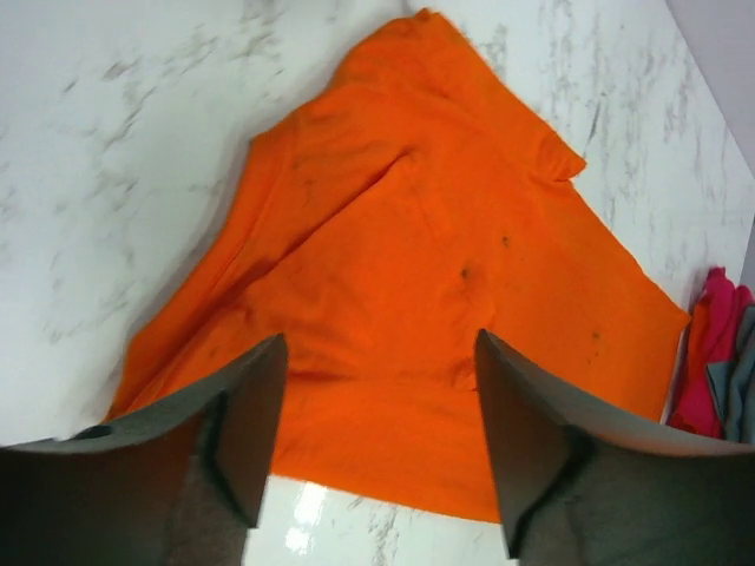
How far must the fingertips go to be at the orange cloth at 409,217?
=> 18.2 cm
